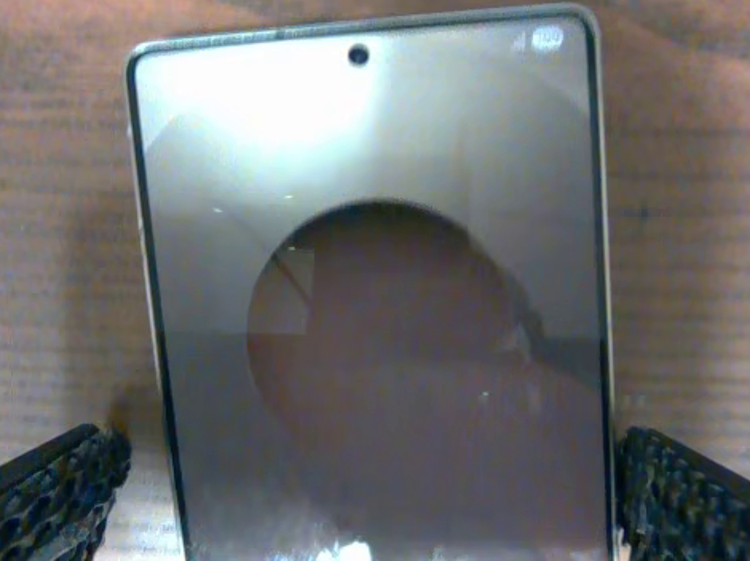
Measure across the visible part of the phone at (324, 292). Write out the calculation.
Actual span ≈ 7.9 cm
Edges: (151, 301), (607, 280)
Span in the image = √((607 − 151)² + (301 − 280)²) = 456 px
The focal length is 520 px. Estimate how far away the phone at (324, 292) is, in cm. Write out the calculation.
Distance = focal length × actual span ÷ span in the image = 520 × 7.9 ÷ 456 = 9.0 cm
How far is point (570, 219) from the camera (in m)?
0.09
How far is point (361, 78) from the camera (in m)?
0.09
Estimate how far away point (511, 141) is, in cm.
8.6
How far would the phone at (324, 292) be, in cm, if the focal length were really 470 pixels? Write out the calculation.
Distance = focal length × actual span ÷ span in the image = 470 × 7.9 ÷ 456 = 8.1 cm
